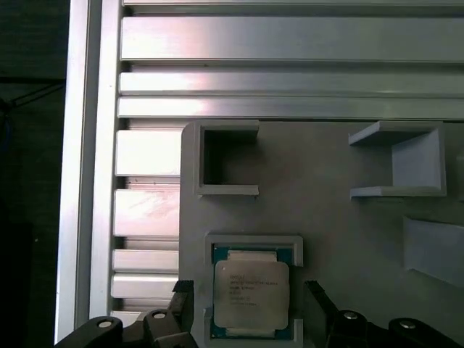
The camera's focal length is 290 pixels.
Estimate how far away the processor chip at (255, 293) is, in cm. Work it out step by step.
Physical size ≈ 4.3 cm
Opposite edges: (214, 293), (288, 293)
Size in pixels = 288 − 214 = 74 px
Depth = focal length × physical size ÷ size in pixels = 290 × 4.3 ÷ 74 = 16.9 cm
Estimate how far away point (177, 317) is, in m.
0.107
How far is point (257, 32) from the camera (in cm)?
19.5
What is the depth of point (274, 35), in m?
0.195
